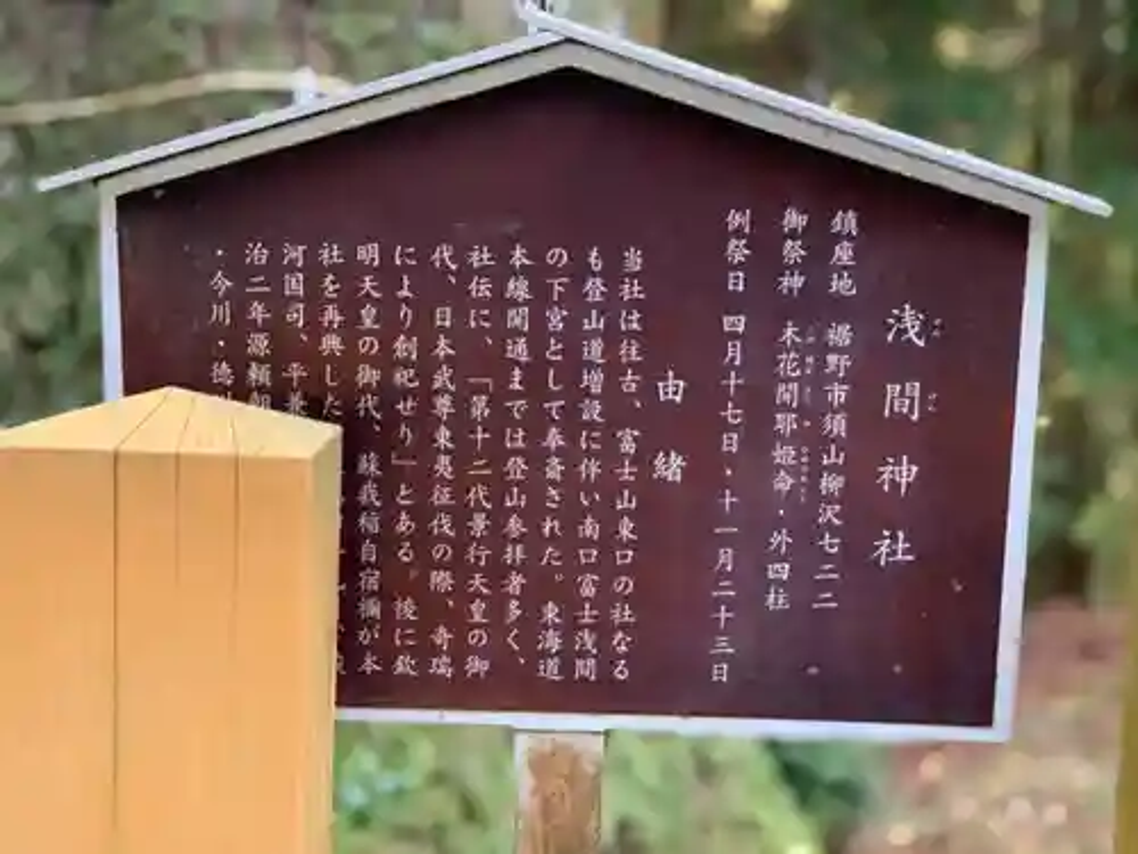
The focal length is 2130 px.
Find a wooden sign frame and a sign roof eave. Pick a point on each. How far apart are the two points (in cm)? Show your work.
Wooden sign frame: pixel (715, 103), depth ≈ 221.0 cm
Sign roof eave: pixel (629, 53), depth ≈ 218.0 cm
Gap across the image ≈ 10.2 cm
Depth gap = 221.0 − 218.0 = 3.0 cm
Distance = √(gap across the image² + depth gap²) = √(10.2² + 3.0²) = 10.6 cm
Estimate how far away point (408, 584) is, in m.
2.32
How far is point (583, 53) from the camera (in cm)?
220.2
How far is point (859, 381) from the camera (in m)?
2.26
